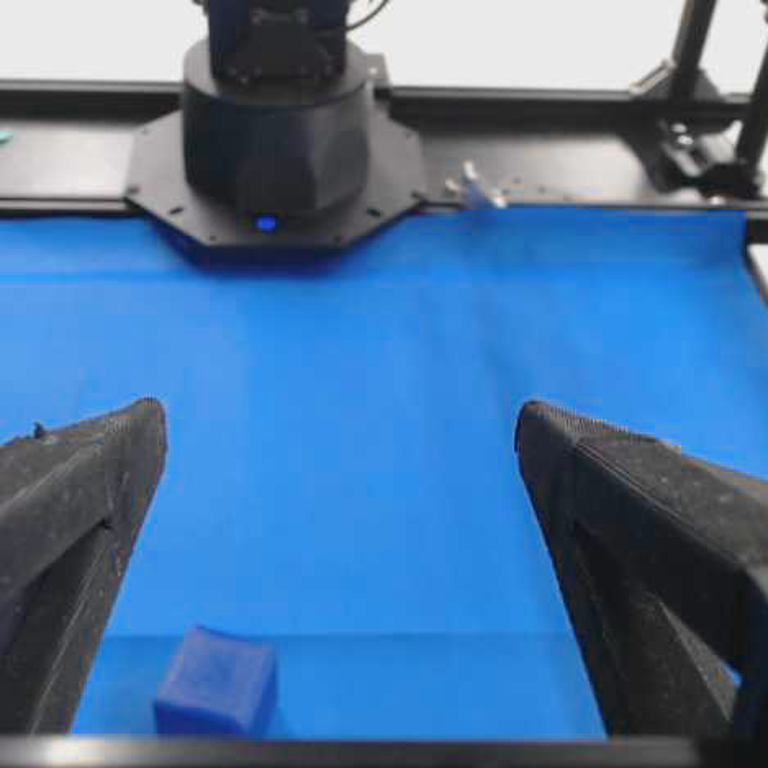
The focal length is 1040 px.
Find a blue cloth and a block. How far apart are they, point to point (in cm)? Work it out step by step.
Blue cloth: pixel (343, 516), depth ≈ 52.0 cm
Block: pixel (218, 691), depth ≈ 38.9 cm
Gap in the image plane ≈ 6.9 cm
Depth gap = 52.0 - 38.9 = 13.1 cm
Total distance = sqrt(gap in the image plane^2 + depth gap^2) = sqrt(6.9^2 + 13.1^2) = 14.8 cm
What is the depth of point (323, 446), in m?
0.555
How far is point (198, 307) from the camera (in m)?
0.635
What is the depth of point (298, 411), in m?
0.574
